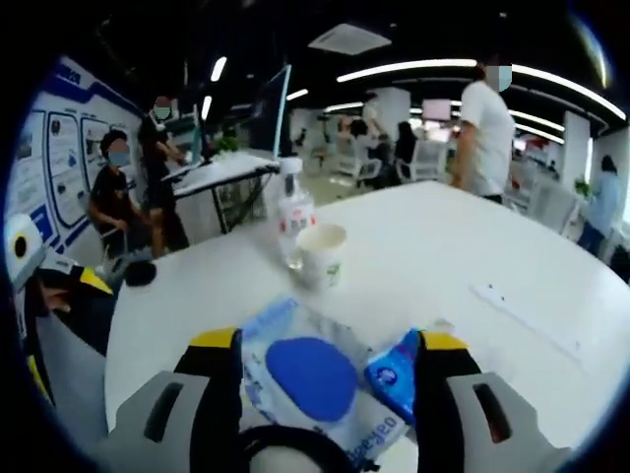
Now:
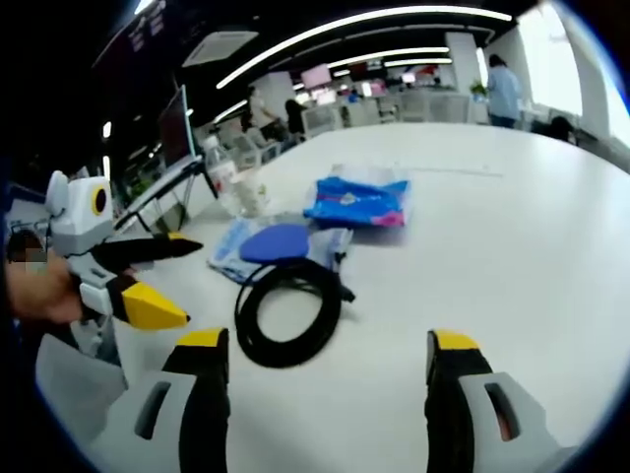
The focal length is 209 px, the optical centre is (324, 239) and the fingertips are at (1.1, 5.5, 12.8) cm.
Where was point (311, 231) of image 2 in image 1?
[362, 387]
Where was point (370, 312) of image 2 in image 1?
out of view
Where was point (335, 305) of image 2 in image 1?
out of view
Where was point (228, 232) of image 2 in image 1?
[269, 307]
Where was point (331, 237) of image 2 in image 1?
[379, 423]
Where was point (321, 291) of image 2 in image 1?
out of view
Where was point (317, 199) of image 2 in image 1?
[386, 352]
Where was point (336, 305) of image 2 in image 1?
out of view
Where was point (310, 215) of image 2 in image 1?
[368, 375]
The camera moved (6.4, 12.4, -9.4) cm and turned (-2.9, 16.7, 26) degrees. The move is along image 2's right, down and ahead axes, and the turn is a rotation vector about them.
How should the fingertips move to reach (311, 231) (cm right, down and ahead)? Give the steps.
Same point in image 1: (362, 387)
Lens distortion: too large to triangulate
Estimated depth: about 27.4 cm
Right of the camera: about -1.7 cm
Down from the camera: about -1.2 cm
From the fingertips = (right, down, depth) - fingertips = (-1.7, -1.2, 27.4) - (1.1, 5.5, 12.8) = (-2.8, -6.7, 14.6) cm
Would closing now pinch that exact spot? no
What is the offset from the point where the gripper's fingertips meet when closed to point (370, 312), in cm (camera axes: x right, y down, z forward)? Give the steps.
Same point in image 1: out of view, so can't triangulate
Estimated depth: about 17.0 cm
Right of the camera: about 4.0 cm
Down from the camera: about 6.3 cm
From the fingertips = (right, down, depth) - fingertips = (4.0, 6.3, 17.0) - (1.1, 5.5, 12.8) = (2.9, 0.8, 4.2) cm
Would closing now pinch that exact spot? no
